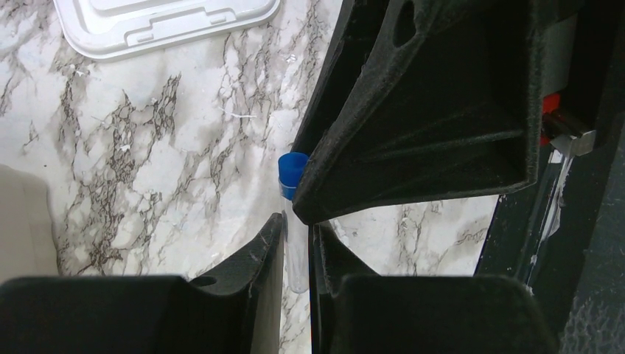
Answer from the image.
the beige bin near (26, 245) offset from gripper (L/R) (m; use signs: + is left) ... 0.230
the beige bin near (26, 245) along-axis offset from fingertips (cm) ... 4.7
